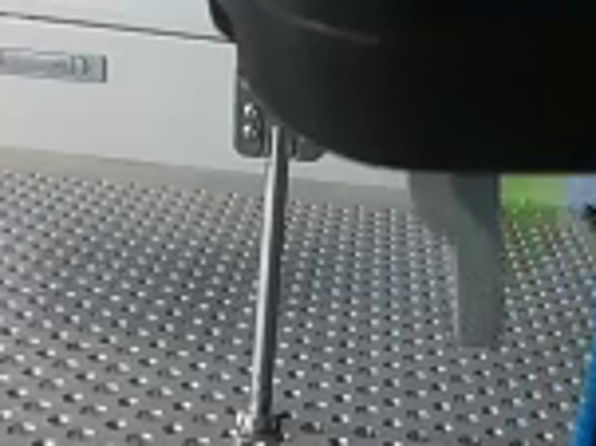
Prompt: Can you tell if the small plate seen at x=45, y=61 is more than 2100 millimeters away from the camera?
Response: Nope

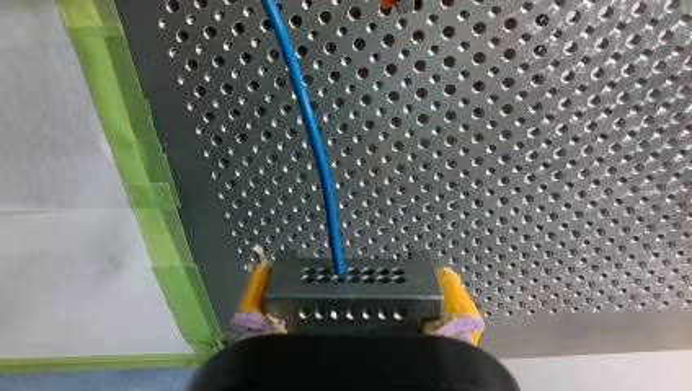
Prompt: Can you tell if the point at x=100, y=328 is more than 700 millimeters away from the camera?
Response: Nope

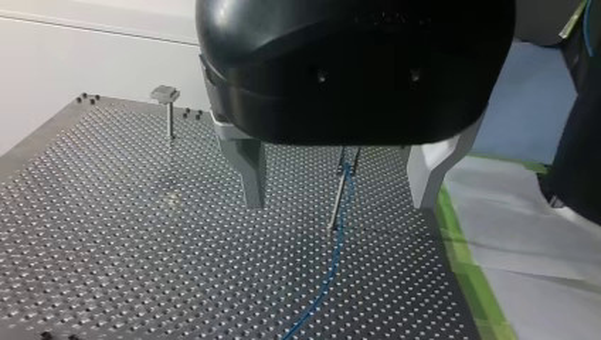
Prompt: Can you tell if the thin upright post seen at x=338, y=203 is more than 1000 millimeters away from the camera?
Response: Nope

